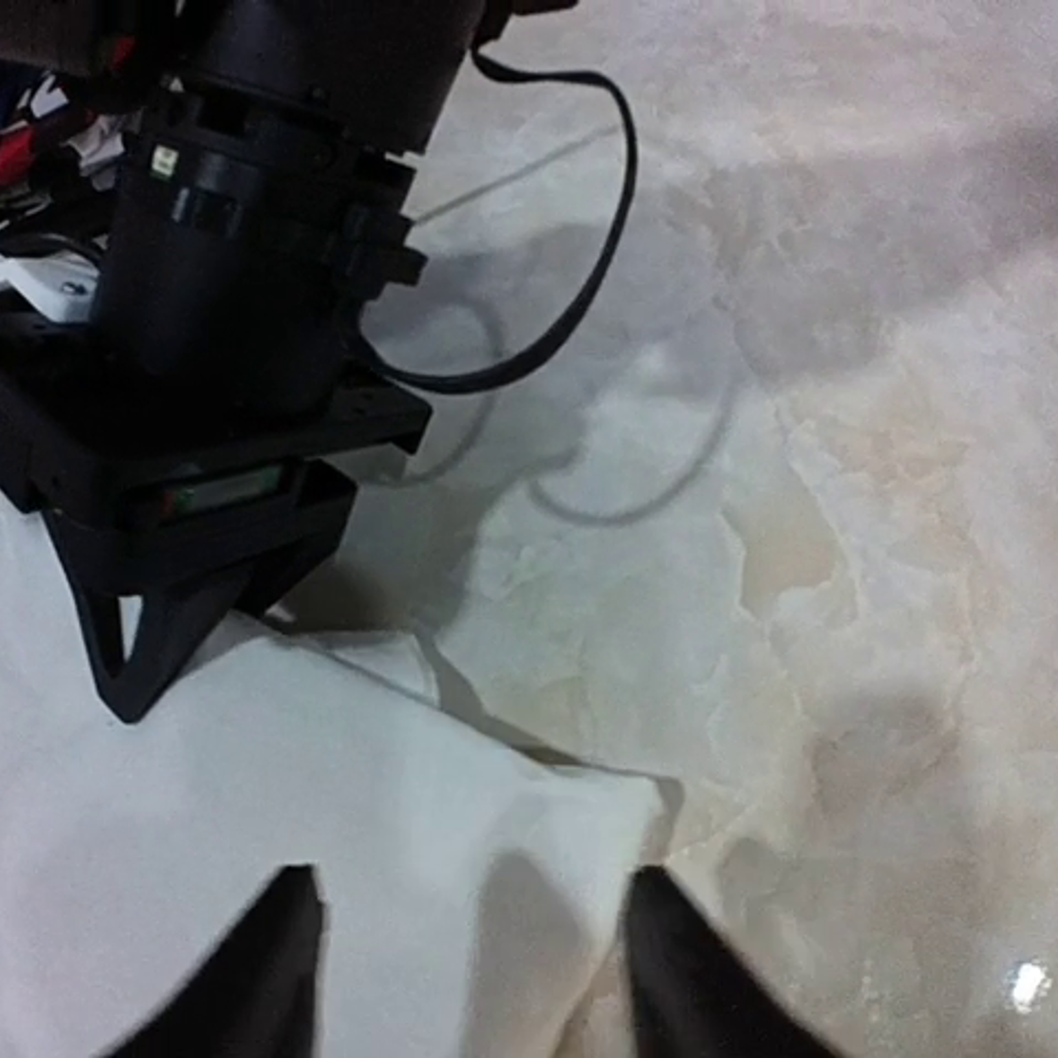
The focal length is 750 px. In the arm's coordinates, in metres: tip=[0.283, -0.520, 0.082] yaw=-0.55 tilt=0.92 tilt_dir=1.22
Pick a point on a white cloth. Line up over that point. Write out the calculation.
White cloth: pixel (51, 858)
Going straight down, the gripper lands at: (552, 890)
Offset right in the picture ≈ -0.158 m
Offset up in the picture ≈ -0.003 m
Picture right, in the arm's axes = (cos(yaw), sin(yaw)) = (cos(-0.55), sin(-0.55)) = (0.853, -0.523)
Picture up, in the arm's axes = (-sin(yaw), cos(yaw)) = (0.523, 0.853)
Move = offset right × picture right + offset up × picture up = -0.158 × (0.853, -0.523) + (-0.003) × (0.523, 0.853) = (-0.136, 0.080) m
New position = tip + move = (0.283, -0.520) + (-0.136, 0.080) = (0.147, -0.440) m
Length of the move = √((-0.136)² + 0.080²) = 0.158 m
Already lined up (within 0.02 m)? 0.158 ≥ 0.02, so no
